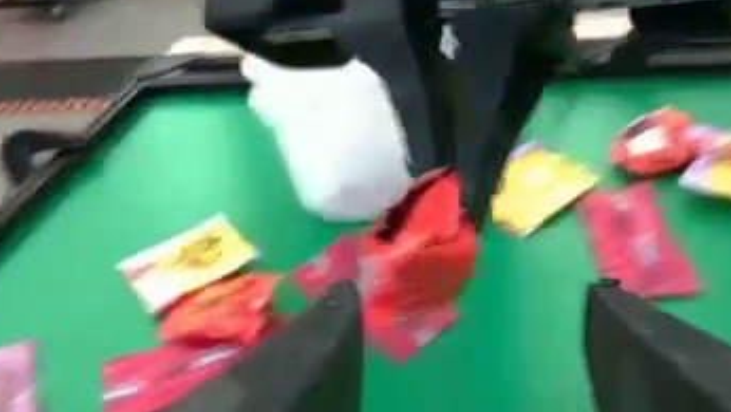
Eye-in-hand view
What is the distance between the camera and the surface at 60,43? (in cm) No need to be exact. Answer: 366 cm
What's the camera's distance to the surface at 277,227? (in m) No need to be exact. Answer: 0.52 m
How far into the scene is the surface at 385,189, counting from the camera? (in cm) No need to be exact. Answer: 49 cm
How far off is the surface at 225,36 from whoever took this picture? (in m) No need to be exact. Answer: 0.26 m
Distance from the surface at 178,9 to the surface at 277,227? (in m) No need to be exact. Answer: 3.64 m
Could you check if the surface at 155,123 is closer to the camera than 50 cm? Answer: no
